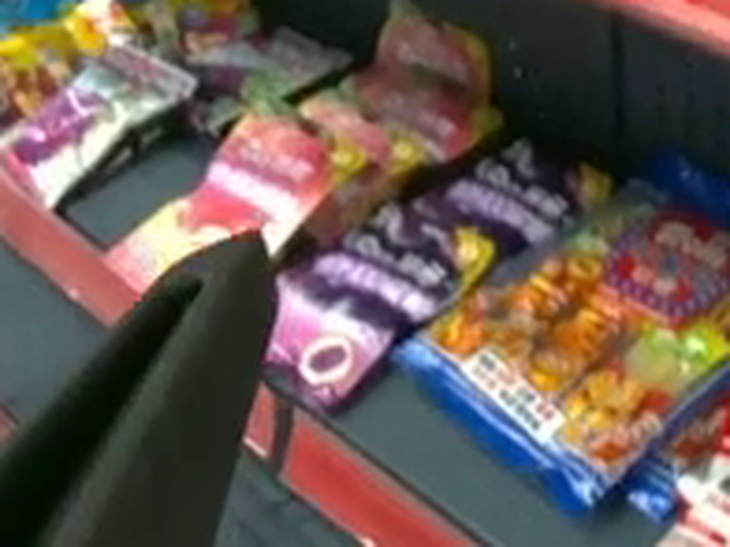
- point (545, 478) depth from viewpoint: 25.2 in
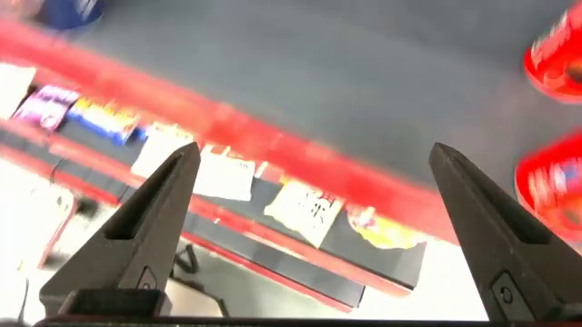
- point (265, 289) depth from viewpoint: 40.1 in
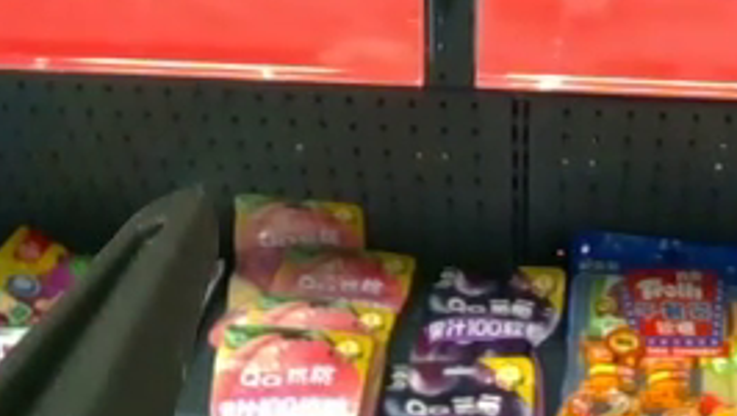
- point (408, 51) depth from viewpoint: 12.0 in
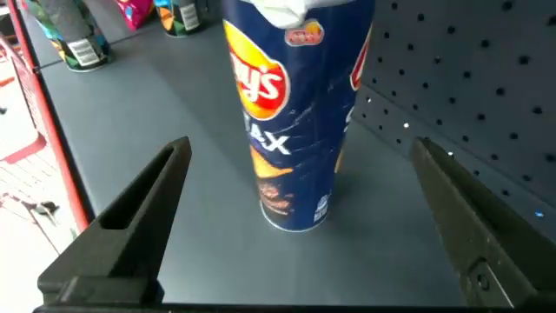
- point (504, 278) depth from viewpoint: 2.9 in
